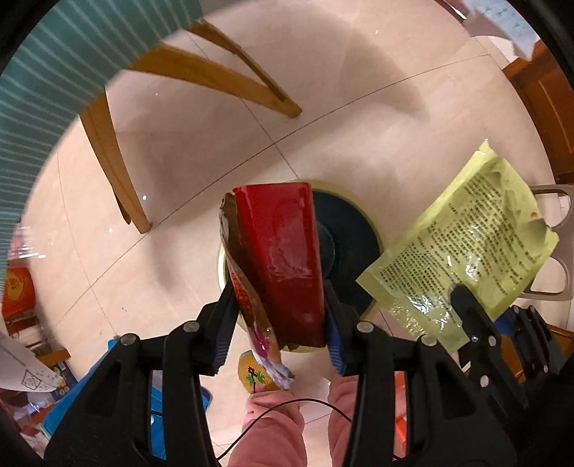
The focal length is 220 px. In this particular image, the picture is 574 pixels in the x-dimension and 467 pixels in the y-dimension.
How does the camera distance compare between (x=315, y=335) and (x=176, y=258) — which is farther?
(x=176, y=258)

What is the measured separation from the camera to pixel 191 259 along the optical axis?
0.566 metres

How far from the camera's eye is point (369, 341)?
0.066 m

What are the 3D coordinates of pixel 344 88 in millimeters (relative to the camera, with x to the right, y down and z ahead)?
(186, -433, 570)

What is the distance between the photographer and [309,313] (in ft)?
0.304

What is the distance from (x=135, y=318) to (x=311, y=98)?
0.876 metres

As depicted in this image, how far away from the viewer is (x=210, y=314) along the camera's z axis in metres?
0.085

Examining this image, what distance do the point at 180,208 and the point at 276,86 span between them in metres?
0.405

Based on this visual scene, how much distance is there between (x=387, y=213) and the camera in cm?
55.9

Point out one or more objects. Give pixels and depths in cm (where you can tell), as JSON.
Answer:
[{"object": "round bin", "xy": [352, 244]}, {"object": "wrapper", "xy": [466, 248]}, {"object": "torn red carton", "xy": [280, 258], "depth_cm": 9.2}]

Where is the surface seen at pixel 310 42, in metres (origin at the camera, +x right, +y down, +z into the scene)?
(0.094, -0.663, 0.576)

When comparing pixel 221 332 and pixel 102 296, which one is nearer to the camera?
pixel 221 332

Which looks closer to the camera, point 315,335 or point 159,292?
point 315,335

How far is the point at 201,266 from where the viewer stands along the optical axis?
0.566 metres

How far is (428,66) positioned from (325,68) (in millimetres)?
464

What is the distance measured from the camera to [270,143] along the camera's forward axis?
57.5 cm

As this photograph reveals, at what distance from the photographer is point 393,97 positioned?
564mm

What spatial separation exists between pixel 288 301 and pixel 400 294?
12.8cm
